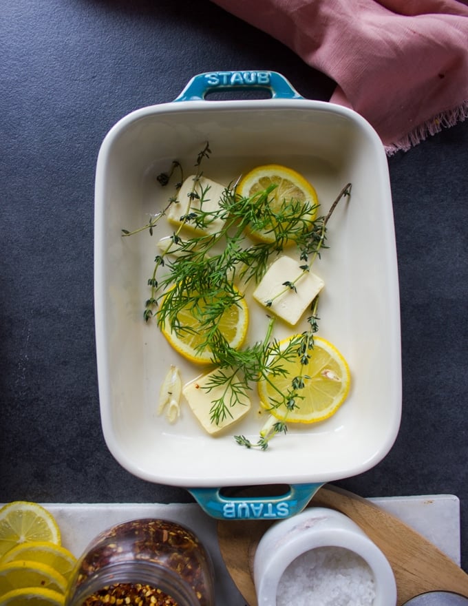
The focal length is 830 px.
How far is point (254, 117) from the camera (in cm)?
50.3
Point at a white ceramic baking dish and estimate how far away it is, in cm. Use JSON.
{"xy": [343, 295], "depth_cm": 53.9}
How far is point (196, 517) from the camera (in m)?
0.533
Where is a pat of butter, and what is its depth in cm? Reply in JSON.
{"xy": [286, 295], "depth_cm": 52.5}
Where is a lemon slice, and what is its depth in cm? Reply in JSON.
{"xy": [316, 384], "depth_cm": 52.4}
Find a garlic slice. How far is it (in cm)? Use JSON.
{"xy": [171, 394], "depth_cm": 52.9}
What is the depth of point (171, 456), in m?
0.516
